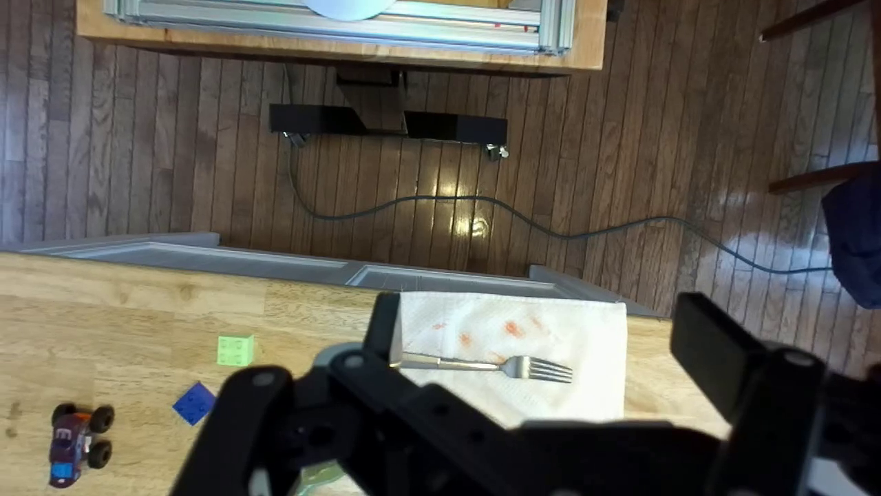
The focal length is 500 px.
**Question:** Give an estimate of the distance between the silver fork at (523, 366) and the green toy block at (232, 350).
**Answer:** The distance is about 325 millimeters.

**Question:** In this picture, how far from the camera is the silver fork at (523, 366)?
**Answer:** 564 millimeters, roughly.

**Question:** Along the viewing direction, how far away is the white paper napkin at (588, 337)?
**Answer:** Approximately 570 millimeters.

